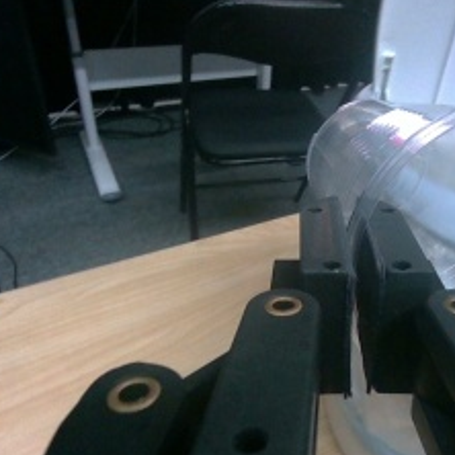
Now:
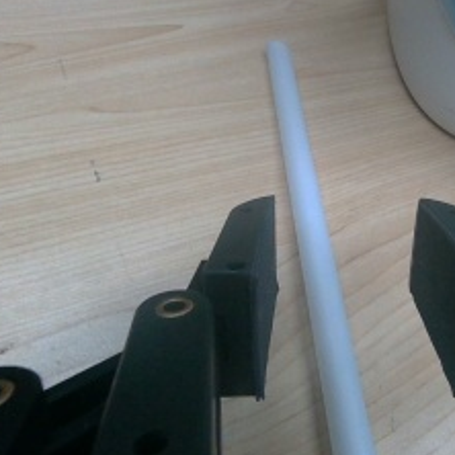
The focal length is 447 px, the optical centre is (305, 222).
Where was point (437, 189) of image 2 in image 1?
out of view
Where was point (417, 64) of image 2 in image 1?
[338, 432]
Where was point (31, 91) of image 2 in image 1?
out of view
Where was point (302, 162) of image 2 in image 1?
out of view
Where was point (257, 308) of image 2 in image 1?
on the gripper
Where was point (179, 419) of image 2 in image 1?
on the gripper
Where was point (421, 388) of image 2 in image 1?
out of view
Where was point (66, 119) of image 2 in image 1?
out of view
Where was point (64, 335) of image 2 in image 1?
out of view
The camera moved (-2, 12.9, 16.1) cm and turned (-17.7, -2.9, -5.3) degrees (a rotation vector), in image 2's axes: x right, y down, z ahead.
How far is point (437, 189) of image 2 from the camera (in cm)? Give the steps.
Same point in image 1: out of view, so can't triangulate
Estimated depth: about 19.6 cm
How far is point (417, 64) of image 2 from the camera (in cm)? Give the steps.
Same point in image 1: (338, 432)
Lens distortion: small
With the camera's turn undone = (338, 432) rotated by (17.7, 2.9, 5.3) degrees = (345, 284)
Parallax in y = 284 - 64 = 220 px
Pixels from centre = 284 - 222 = 62 px
Depth = (focal length * move down - pixels from centre * move ahead) / parallax = (447 * 12.9 - 62 * 16.1) / 220 = (5766.3 - 998.2) / 220 = 4768.1 / 220 = 21.7 cm
